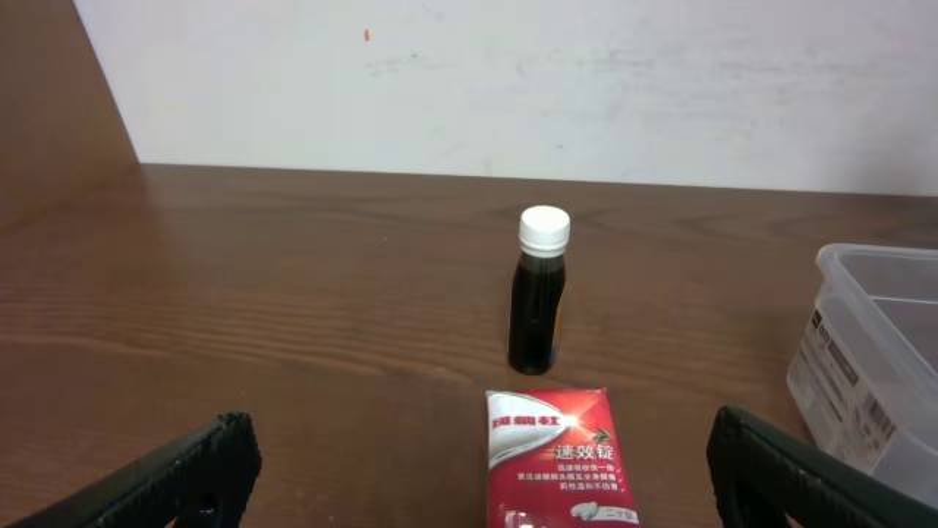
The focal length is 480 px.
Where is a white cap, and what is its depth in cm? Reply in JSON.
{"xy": [545, 220], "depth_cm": 28.1}
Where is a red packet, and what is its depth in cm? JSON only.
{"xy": [559, 481], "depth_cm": 22.4}
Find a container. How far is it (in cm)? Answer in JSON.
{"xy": [865, 365], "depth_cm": 22.2}
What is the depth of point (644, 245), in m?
0.473
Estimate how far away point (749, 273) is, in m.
0.431
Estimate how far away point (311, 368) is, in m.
0.338
